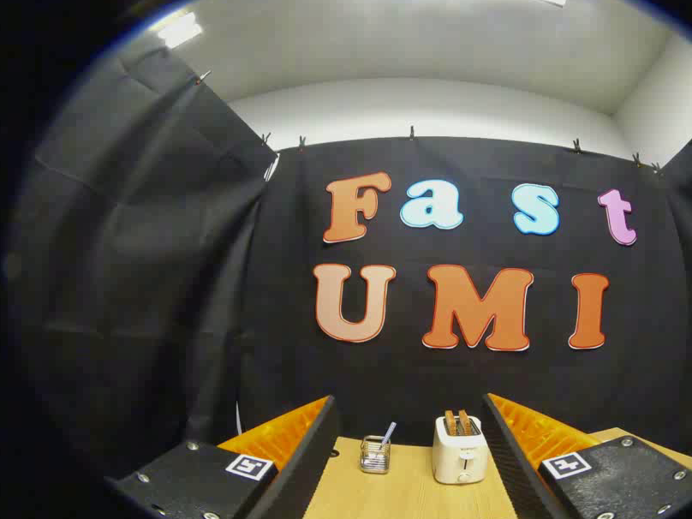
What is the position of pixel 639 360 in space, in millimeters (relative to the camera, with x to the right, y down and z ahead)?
(981, 387, 492)

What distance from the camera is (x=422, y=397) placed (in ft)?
2.36

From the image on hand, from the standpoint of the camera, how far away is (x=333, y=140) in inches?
53.94

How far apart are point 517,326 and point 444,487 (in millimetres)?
564

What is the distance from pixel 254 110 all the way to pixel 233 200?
5.974 ft

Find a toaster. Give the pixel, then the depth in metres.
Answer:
[460, 450], 0.401 metres

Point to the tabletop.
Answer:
(379, 510)

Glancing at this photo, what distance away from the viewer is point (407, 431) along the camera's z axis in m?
0.70

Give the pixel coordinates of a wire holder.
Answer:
(375,454)

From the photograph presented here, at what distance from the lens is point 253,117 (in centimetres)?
212.6

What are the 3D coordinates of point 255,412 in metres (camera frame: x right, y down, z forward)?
(-0.365, 0.606, 0.837)

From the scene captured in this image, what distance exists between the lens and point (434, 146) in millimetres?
1084

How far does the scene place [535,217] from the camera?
0.81m

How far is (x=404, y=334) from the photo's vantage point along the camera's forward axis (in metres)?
0.81

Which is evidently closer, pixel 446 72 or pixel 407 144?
pixel 407 144

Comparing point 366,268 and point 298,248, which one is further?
point 298,248

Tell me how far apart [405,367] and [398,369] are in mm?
22

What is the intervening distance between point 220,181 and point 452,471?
1.25m

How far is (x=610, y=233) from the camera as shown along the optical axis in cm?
69.2

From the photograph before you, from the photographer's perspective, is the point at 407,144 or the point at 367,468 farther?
the point at 407,144
